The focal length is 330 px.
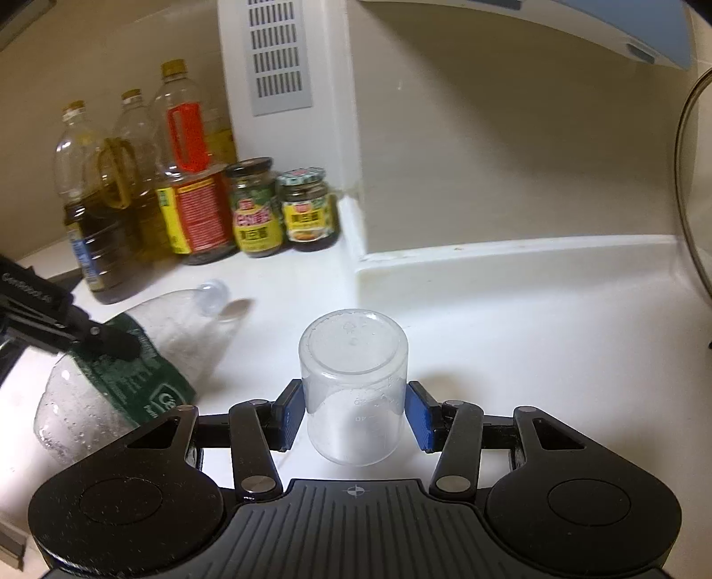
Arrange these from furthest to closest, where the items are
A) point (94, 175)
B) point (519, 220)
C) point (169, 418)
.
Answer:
1. point (94, 175)
2. point (519, 220)
3. point (169, 418)

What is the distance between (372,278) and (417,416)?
17.3 cm

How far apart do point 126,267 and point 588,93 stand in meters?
0.57

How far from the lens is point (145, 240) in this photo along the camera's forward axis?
1.337 ft

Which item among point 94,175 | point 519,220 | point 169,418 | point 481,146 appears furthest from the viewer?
point 94,175

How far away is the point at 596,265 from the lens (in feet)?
0.95

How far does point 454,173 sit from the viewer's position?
0.792 ft

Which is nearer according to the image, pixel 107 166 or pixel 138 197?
pixel 107 166

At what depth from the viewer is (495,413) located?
0.664 ft

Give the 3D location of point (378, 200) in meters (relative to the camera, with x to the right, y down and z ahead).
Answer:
(0.022, -0.083, 0.250)

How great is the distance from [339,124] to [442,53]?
0.777ft

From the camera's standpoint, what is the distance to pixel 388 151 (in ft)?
0.75

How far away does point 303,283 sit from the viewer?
0.36 m

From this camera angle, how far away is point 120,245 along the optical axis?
14.17 inches

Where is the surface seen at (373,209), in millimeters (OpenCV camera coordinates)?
(18, -77, 254)

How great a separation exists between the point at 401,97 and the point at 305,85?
243 millimetres

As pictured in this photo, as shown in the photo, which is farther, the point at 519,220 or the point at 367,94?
the point at 519,220

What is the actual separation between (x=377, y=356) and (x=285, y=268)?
302 mm

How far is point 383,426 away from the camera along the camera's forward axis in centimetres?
12.2

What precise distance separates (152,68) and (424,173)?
0.52 m

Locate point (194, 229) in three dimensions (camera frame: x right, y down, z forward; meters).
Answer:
(-0.209, -0.104, 0.404)

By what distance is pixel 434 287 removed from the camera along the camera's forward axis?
28.3 cm

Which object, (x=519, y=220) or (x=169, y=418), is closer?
(x=169, y=418)
